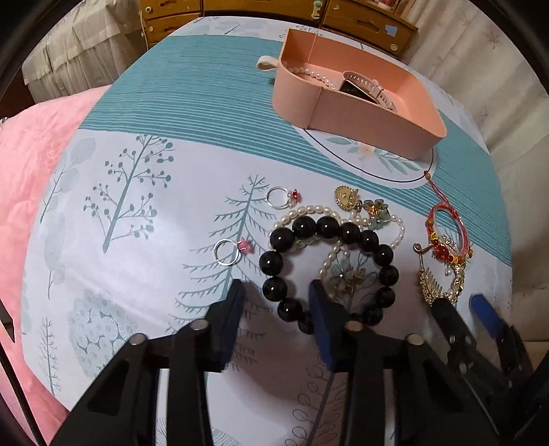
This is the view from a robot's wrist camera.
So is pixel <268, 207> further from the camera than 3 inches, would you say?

yes

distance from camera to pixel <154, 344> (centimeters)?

roughly 6.7 centimeters

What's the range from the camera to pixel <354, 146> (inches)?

roughly 6.8 inches

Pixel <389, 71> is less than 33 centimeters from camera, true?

yes

